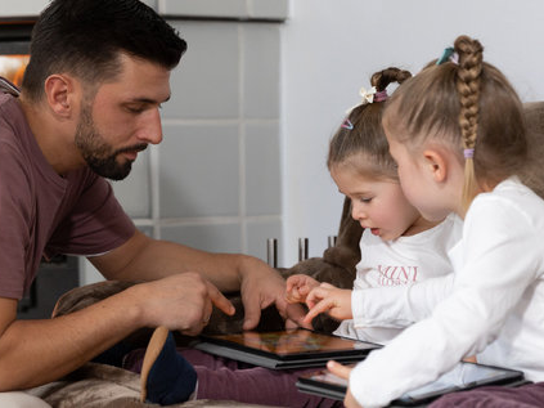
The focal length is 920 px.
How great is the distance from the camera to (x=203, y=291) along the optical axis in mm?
1522

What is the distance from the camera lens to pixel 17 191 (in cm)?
137

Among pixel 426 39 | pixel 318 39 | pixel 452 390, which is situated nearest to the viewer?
pixel 452 390

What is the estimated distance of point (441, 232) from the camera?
5.36ft

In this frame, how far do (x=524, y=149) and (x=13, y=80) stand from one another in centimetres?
182

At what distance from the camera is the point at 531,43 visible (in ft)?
6.15

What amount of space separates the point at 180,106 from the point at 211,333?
1074mm

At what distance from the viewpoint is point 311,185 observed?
105 inches

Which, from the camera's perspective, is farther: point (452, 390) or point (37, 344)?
point (37, 344)

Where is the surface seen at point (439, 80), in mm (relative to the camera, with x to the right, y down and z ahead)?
(222, -164, 1215)

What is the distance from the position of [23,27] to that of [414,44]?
1140 mm

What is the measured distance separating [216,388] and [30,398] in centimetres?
27

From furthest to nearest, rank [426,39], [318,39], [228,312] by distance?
[318,39] > [426,39] > [228,312]

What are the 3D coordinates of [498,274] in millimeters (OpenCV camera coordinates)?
(271, 85, 1092)

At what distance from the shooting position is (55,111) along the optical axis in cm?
153

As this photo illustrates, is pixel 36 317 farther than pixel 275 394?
Yes

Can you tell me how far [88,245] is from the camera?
6.01 feet

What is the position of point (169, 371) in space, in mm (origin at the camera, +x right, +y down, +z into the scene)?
(-140, 228, 1252)

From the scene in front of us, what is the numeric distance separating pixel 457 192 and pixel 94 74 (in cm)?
65

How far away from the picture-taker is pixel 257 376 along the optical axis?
1.38m

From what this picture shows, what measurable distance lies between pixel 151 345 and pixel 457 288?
0.42 meters

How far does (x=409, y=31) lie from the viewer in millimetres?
2249

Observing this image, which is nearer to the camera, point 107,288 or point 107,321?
point 107,321
